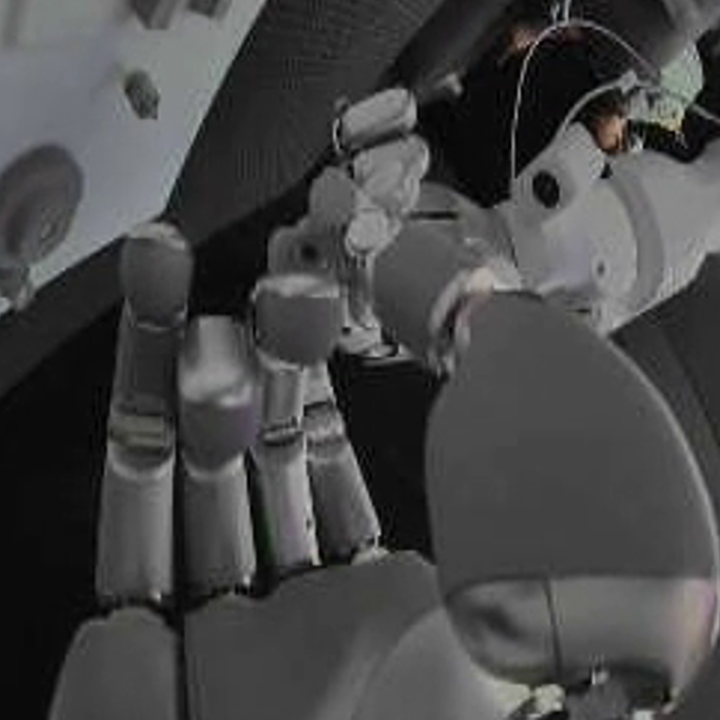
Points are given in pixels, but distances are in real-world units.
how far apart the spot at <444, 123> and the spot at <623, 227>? 240.5 cm.
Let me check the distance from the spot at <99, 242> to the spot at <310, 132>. 40.0 cm.
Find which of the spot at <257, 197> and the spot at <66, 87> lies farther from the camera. The spot at <257, 197>.
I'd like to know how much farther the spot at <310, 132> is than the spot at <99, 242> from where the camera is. 31.5 cm.
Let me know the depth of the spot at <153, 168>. 25.9 cm.
